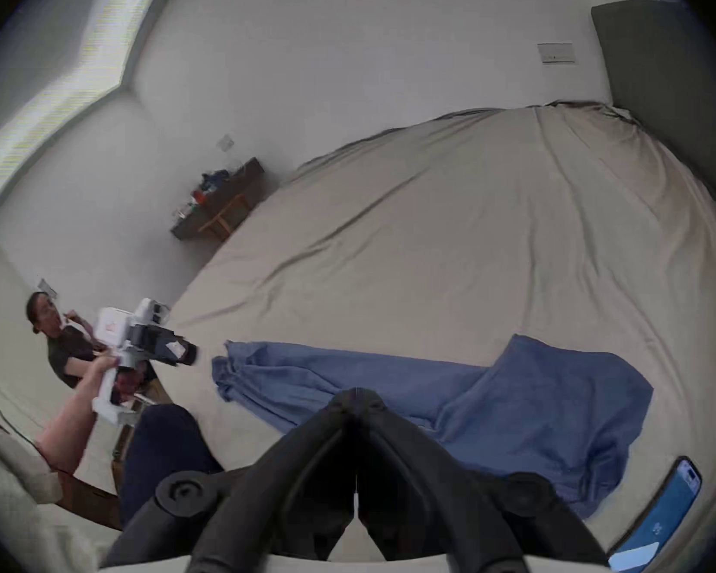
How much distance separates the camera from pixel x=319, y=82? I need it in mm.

roughly 1044 millimetres

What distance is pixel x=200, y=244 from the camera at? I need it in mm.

roughly 2081 millimetres

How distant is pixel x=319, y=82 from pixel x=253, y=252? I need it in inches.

roughly 40.8 inches

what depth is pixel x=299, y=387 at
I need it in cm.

roughly 34.5 centimetres

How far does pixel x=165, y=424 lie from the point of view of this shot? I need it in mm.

roughly 310 millimetres

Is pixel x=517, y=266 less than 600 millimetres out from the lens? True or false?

true

